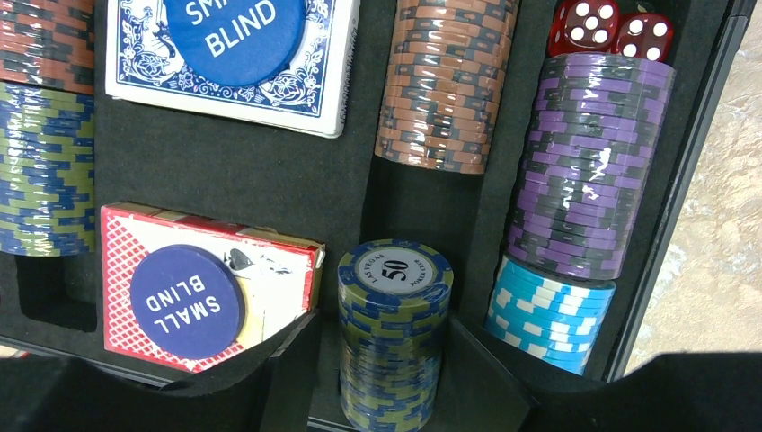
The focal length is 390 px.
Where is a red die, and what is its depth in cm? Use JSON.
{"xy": [646, 31], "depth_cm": 12.7}
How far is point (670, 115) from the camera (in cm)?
12.7
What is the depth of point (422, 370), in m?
0.133
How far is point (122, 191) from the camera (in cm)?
16.0
